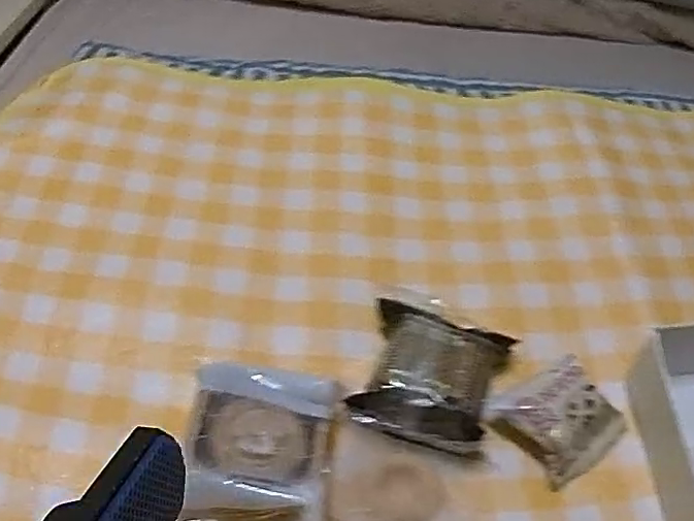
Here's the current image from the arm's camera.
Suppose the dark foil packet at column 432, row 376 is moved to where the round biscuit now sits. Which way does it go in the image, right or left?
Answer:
left
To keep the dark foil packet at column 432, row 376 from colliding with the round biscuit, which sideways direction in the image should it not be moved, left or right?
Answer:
left
